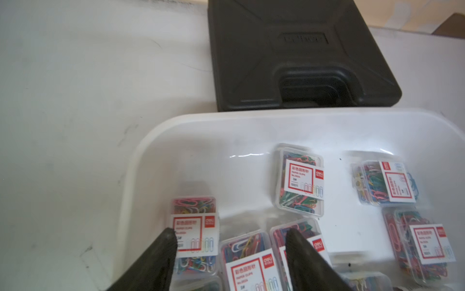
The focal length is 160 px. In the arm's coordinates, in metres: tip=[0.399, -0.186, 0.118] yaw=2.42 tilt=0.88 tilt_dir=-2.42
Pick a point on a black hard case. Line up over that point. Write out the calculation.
Black hard case: pixel (289, 63)
Going straight down, the gripper lands at: (221, 228)
Error right in the image ≈ 0.074 m
Error up in the image ≈ 0.166 m
Image right, in the arm's axes = (cos(yaw), sin(yaw)) = (cos(2.42), sin(2.42)) = (-0.751, 0.661)
Image up, in the arm's axes = (-sin(yaw), cos(yaw)) = (-0.661, -0.751)
Move = error right × image right + error up × image up = 0.074 × (-0.751, 0.661) + 0.166 × (-0.661, -0.751) = (-0.165, -0.076) m
New position = tip + move = (0.399, -0.186) + (-0.165, -0.076) = (0.234, -0.262) m
Length of the move = √((-0.165)² + (-0.076)²) = 0.182 m
Already lined up (within 0.02 m)? 0.182 ≥ 0.02, so no
